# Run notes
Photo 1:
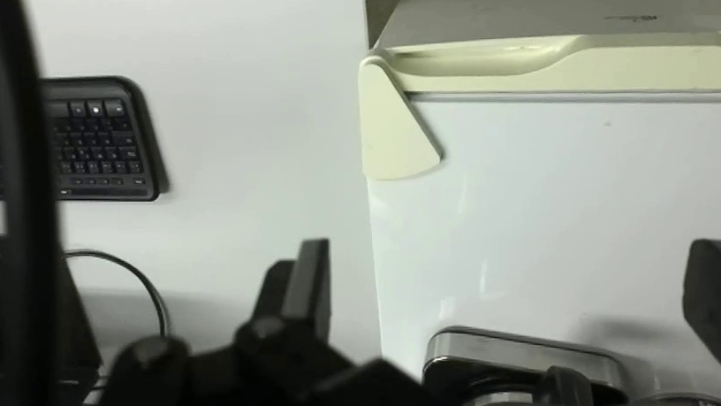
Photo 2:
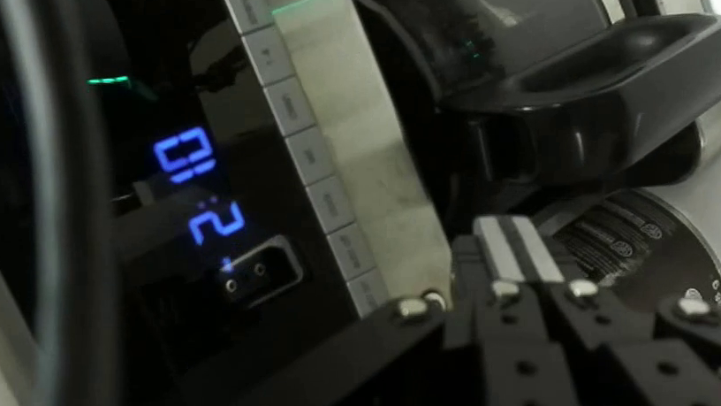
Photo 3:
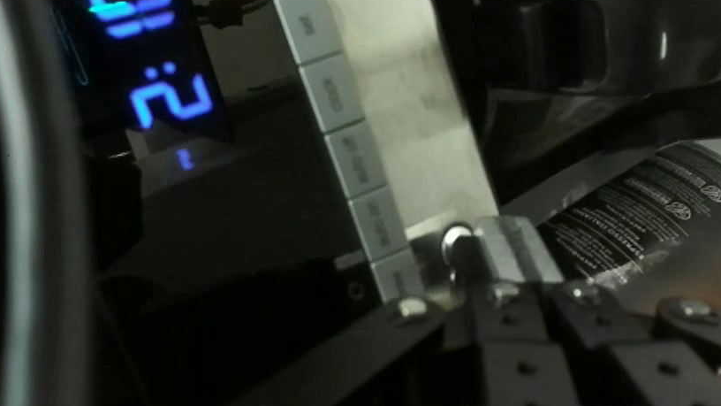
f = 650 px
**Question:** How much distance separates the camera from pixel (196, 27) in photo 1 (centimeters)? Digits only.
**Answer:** 74.4

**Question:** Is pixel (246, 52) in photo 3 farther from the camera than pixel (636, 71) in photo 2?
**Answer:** no

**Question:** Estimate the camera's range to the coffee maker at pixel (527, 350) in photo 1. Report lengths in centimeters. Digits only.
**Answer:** 66.5

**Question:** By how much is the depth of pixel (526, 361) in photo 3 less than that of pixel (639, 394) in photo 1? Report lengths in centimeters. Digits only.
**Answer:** 58.5

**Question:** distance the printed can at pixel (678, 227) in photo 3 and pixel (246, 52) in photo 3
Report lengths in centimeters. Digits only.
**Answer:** 24.7

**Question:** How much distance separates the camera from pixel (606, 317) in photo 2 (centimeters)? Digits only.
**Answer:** 12.0

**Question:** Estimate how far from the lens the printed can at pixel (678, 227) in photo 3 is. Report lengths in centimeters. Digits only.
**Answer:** 30.9

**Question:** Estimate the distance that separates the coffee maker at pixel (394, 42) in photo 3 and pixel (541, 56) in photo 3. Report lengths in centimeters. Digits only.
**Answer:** 4.7

